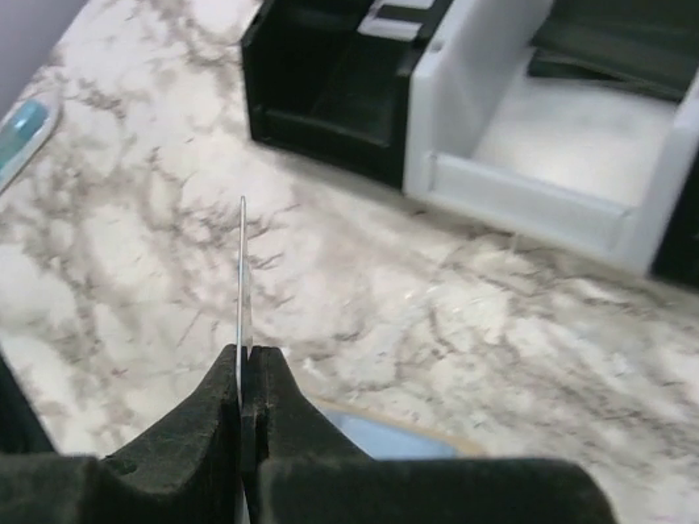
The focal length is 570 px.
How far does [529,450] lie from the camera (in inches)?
10.84

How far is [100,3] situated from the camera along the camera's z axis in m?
0.578

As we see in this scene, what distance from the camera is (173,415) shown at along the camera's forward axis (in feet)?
0.304

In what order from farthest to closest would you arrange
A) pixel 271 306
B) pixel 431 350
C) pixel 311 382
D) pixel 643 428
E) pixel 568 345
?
pixel 271 306 > pixel 311 382 > pixel 431 350 > pixel 568 345 > pixel 643 428

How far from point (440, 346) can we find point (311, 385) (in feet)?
0.255

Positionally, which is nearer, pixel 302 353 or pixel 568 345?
pixel 568 345

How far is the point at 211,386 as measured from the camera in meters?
0.108

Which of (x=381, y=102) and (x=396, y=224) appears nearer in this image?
(x=396, y=224)

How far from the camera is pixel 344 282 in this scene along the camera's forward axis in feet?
1.137

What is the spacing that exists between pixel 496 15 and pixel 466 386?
18.8cm

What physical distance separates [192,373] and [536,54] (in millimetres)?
280

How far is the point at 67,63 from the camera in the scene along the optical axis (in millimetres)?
565

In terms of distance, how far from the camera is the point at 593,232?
0.868 ft

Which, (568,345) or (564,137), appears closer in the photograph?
(568,345)

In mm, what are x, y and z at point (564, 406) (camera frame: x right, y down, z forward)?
(99, 68, 277)

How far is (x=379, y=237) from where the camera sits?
348 millimetres

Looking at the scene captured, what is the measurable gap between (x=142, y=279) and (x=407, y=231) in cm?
20.5

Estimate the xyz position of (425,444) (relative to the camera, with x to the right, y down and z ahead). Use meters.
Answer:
(0.038, 0.093, 0.294)

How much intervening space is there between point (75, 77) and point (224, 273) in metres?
0.316

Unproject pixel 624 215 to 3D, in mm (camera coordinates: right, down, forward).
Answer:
(113, -19, 254)

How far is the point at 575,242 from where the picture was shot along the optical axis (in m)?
0.271

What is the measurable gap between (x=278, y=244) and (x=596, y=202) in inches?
7.55

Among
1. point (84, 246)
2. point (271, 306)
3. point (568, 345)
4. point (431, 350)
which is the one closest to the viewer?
point (568, 345)
